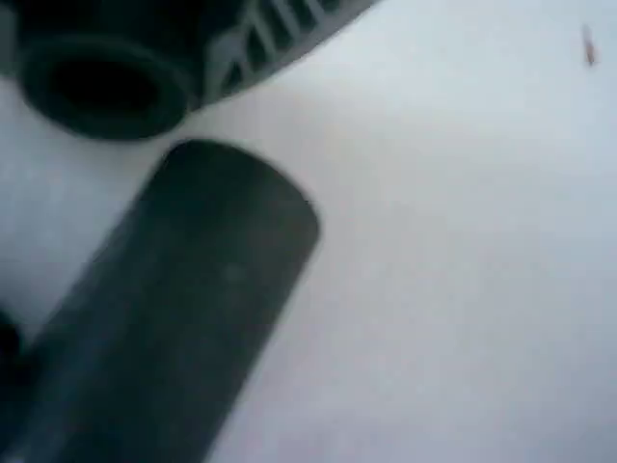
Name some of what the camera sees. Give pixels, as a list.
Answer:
- black sleeve [182, 309]

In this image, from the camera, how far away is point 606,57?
108 mm
